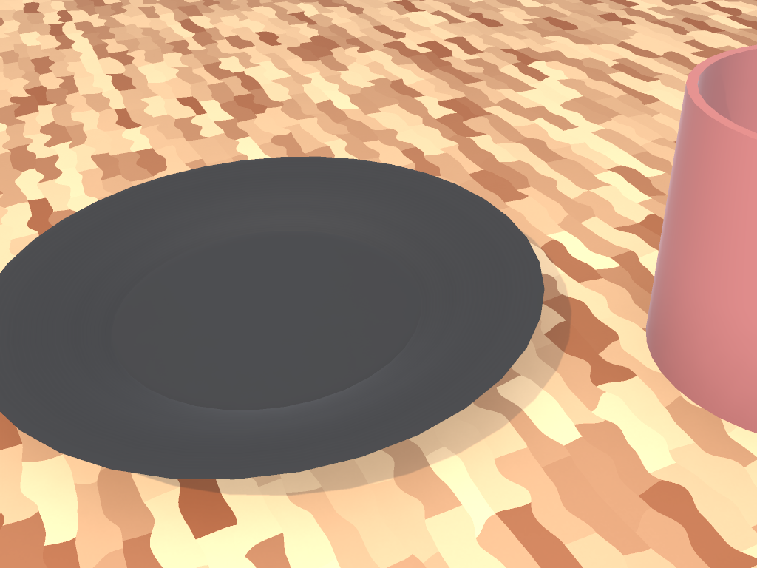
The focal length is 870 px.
I need to know: is pixel [93, 150] nearer the camera than the plate near [262, 317] is? Yes or no? no
If I drew a straight line from the plate near [262, 317] to pixel [389, 306], how long would it be in cm? Number only. 4.3
Guess how far pixel [395, 496] is from the lens. [cm] Number only. 23.0
i need the depth for pixel [387, 564]
[cm] Number only. 21.2
Pixel [389, 306] is how far from the camera in cm? Number only. 29.7
What depth would a depth sensor at the camera report for pixel [199, 417] in cm? Number only. 24.8
